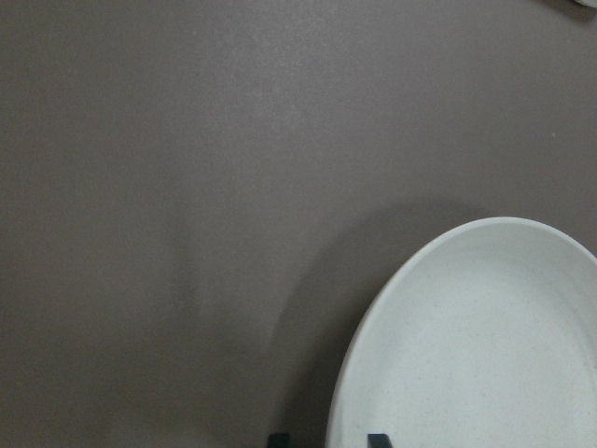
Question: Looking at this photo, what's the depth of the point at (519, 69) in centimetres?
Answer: 25.4 cm

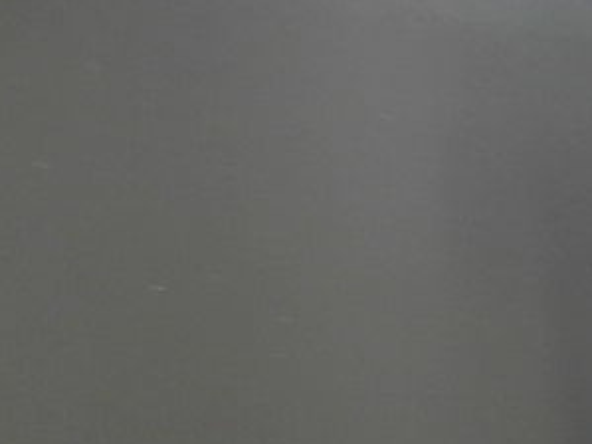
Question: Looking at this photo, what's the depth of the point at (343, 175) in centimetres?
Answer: 38.6 cm

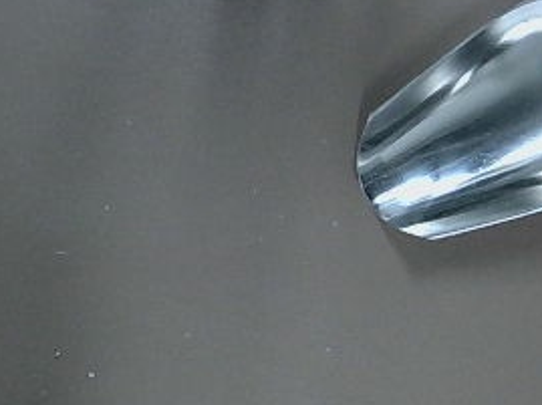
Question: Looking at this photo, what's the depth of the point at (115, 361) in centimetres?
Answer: 45.1 cm

